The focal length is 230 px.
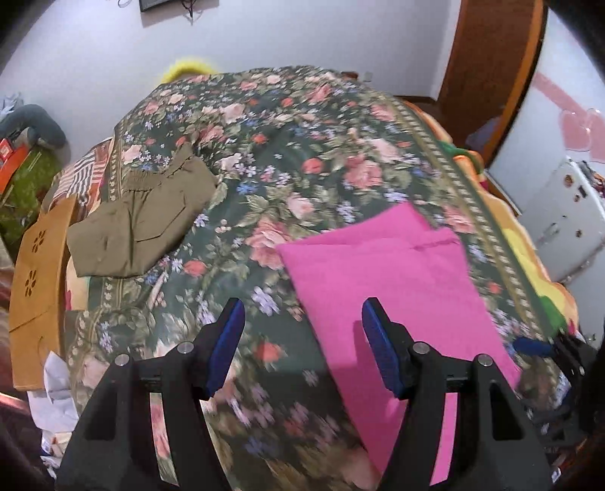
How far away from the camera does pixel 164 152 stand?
1.386 ft

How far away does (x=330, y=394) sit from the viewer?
142mm

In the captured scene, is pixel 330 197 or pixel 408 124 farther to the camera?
pixel 408 124

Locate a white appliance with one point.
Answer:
[567, 227]

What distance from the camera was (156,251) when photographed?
305mm

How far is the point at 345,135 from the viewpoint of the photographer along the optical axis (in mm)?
329

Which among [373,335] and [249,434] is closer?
[373,335]

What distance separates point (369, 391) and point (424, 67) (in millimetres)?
2396

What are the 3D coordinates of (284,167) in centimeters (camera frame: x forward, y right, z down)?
(29.9, -2.5, -10.2)

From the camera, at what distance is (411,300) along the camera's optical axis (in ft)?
0.55

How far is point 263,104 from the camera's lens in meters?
0.46

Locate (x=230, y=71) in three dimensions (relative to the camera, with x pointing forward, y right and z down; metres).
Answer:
(1.042, -0.433, -1.016)

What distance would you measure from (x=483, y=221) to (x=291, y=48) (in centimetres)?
144.5

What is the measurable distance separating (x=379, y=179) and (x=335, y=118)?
0.548 ft

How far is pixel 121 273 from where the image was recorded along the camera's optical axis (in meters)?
0.28

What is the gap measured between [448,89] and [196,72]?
2.10 meters

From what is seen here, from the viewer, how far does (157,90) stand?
461 millimetres

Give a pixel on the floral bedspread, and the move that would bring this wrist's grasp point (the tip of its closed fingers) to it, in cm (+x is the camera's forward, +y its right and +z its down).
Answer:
[303, 159], offset (17.6, 0.0, -15.1)

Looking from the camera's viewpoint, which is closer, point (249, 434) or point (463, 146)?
point (249, 434)
